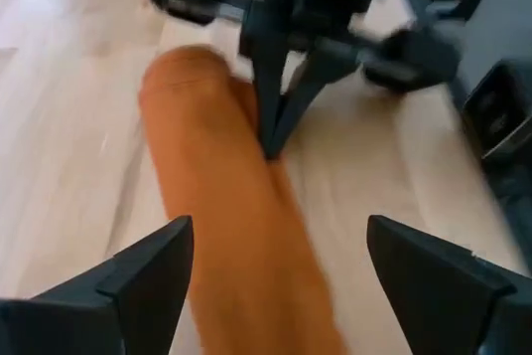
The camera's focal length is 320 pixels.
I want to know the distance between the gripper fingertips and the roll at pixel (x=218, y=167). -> Estimated at 9.1 cm.
